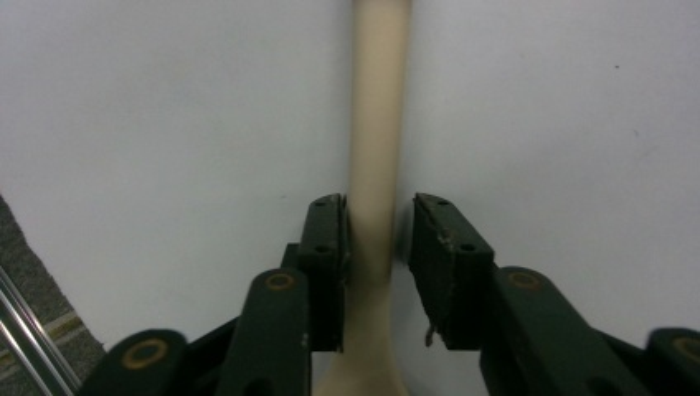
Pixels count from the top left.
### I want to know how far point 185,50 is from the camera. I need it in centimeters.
About 12.3 cm

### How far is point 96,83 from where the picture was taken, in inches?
About 4.9 in

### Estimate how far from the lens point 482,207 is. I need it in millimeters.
About 143 mm

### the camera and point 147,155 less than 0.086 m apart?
No

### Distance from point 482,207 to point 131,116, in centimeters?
About 13.6 cm

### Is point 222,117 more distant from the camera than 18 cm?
No

